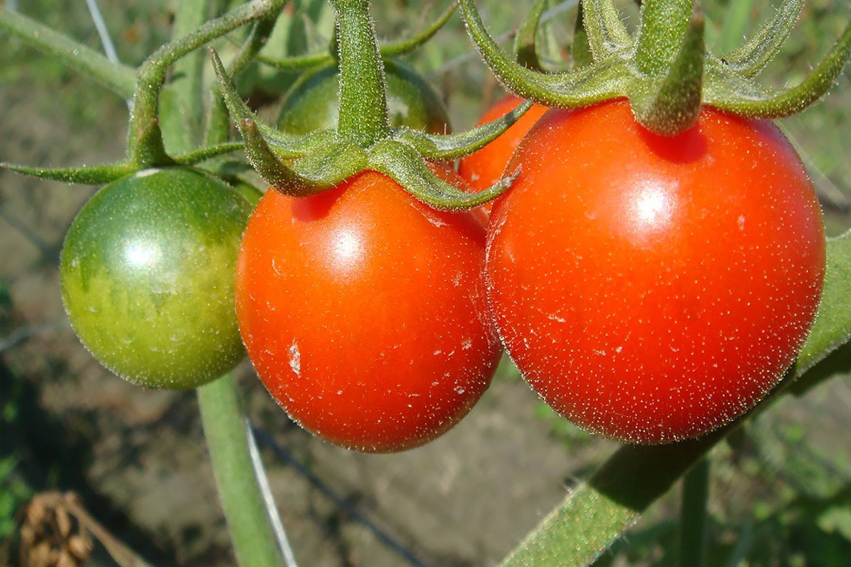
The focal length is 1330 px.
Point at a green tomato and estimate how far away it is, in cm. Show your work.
Pixel: (157, 277)
Endpoints: (157, 386), (158, 170)
Apparent size = √((158 − 157)² + (386 − 170)²) = 216 px
Physical size ≈ 2.3 cm
Depth = focal length × physical size / apparent size = 1330 × 2.3 / 216 = 14.2 cm
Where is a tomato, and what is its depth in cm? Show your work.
Pixel: (655, 270)
Endpoints: (497, 323), (819, 211)
Apparent size = √((819 − 497)² + (323 − 211)²) = 341 px
Physical size ≈ 2.8 cm
Depth = focal length × physical size / apparent size = 1330 × 2.8 / 341 = 10.9 cm
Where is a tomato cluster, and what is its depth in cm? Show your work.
Pixel: (444, 289)
Endpoints: (66, 289), (822, 263)
Apparent size = √((822 − 66)² + (289 − 263)²) = 756 px
Physical size ≈ 7.0 cm
Depth = focal length × physical size / apparent size = 1330 × 7.0 / 756 = 12.3 cm
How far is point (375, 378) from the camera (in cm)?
12.4
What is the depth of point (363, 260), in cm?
12.2
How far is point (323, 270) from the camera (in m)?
0.123
